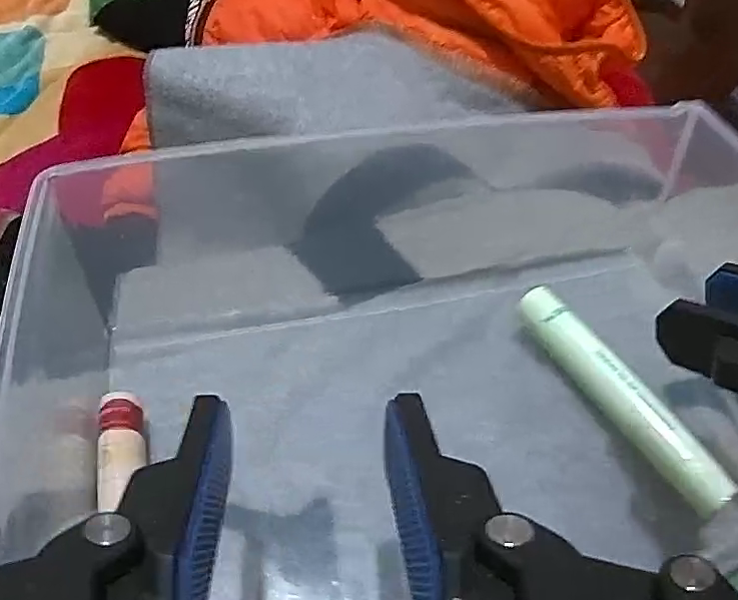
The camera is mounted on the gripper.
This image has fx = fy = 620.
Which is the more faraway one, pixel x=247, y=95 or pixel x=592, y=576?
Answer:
pixel x=247, y=95
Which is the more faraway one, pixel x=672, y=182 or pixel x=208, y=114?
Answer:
pixel x=208, y=114
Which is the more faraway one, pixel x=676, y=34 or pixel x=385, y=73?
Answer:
pixel x=676, y=34
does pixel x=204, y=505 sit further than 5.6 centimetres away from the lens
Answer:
yes
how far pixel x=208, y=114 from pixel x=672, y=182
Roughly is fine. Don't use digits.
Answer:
twenty-three centimetres
